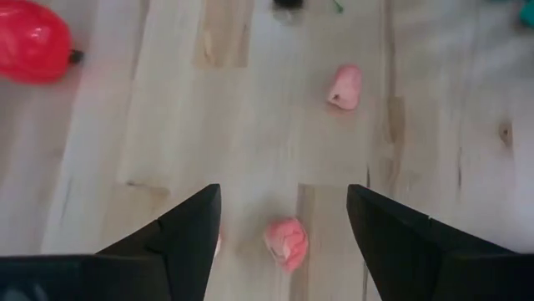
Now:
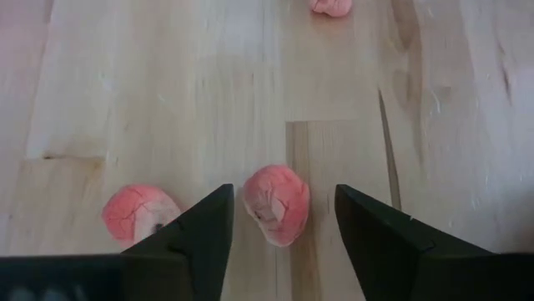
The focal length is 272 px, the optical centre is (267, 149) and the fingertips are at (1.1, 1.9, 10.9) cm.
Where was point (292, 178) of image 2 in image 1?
[298, 232]
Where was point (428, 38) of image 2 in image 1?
[410, 137]
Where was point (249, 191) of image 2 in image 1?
[270, 235]
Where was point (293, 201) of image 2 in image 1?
[297, 247]
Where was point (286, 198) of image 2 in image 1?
[292, 245]
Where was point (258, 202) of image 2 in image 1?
[274, 244]
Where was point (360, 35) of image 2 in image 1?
[361, 126]
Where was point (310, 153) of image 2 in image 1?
[313, 210]
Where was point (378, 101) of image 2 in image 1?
[366, 176]
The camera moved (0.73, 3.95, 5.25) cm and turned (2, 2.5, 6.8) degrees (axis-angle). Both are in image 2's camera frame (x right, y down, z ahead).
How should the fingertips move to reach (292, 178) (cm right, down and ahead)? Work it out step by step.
In image 1: (298, 232)
Lens distortion: small
Corrected for the turn = (298, 232) rotated by (-2, -2.5, -6.8) degrees = (297, 238)
Shift in y = 238 − 178 = 60 px
Pixels from centre = 238 − 149 = 89 px
Depth = (focal length × move down − pixels from centre × move ahead) ÷ shift = (272 × 3.95 − 89 × 5.25) ÷ 60 = (1074.4 − 467.25) ÷ 60 = 607.15 ÷ 60 = 10.1 cm
Right of the camera = (x − centre x) × depth ÷ focal length = (292 − 267) × 10.1 ÷ 272 = 0.9 cm
Down from the camera = (y − centre y) × depth ÷ focal length = (178 − 149) × 10.1 ÷ 272 = 1.1 cm
Offset = (right, down, depth) − fingertips = (0.9, 1.1, 10.1) − (1.1, 1.9, 10.9) = (-0.2, -0.8, -0.8) cm
Between the fingers? maybe
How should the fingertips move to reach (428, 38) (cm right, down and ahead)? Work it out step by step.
In image 1: (410, 137)
Lens distortion: small
Corrected for the turn = (410, 137) rotated by (-2, -2.5, -6.8) degrees = (393, 131)
Shift in y = 131 − 38 = 93 px
Pixels from centre = 131 − 149 = -18 px
Depth = (focal length × move down − pixels from centre × move ahead) ÷ shift = (272 × 3.95 − (-18) × 5.25) ÷ 93 = (1074.4 − (-94.5)) ÷ 93 = 1168.9 ÷ 93 = 12.6 cm
Right of the camera = (x − centre x) × depth ÷ focal length = (428 − 267) × 12.6 ÷ 272 = 7.5 cm
Down from the camera = (y − centre y) × depth ÷ focal length = (38 − 149) × 12.6 ÷ 272 = -5.1 cm
Offset = (right, down, depth) − fingertips = (7.5, -5.1, 12.6) − (1.1, 1.9, 10.9) = (6.4, -7.0, 1.7) cm
Between the fingers? no
